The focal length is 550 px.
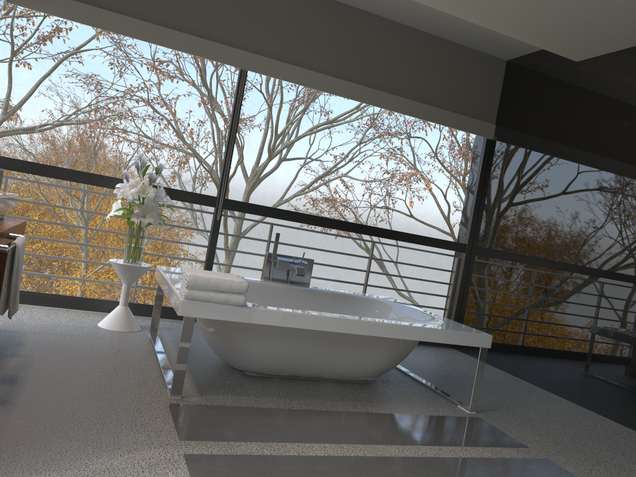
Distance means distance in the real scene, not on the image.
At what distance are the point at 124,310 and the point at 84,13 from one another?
7.42 feet

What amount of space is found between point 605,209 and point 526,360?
143 cm

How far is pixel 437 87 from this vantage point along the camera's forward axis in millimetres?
5356

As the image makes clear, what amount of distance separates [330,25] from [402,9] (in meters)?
0.65

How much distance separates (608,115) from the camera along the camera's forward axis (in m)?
4.35

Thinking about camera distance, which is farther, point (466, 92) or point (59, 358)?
point (466, 92)

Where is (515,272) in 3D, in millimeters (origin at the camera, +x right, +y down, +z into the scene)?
(1800, 365, 5027)

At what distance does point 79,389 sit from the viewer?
8.74 ft

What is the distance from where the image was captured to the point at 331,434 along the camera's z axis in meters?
2.67

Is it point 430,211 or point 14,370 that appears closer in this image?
point 14,370

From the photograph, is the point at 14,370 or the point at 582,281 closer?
the point at 14,370

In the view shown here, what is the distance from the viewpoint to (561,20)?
4034 mm

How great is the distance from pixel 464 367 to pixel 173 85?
4400 millimetres

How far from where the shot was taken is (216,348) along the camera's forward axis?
3.33 metres

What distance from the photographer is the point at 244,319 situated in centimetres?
287

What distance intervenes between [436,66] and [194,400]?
3.95 meters

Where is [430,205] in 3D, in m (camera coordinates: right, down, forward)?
(1.53, -0.38, 7.54)

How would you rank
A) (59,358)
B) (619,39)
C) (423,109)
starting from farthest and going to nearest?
(423,109) → (619,39) → (59,358)

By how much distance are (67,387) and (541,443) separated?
2.55m

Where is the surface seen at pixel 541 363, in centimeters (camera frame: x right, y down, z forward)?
(185, 109, 458)

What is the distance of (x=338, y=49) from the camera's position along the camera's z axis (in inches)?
195

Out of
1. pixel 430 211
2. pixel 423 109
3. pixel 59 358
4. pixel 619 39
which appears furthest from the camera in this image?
pixel 430 211

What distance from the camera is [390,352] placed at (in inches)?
138
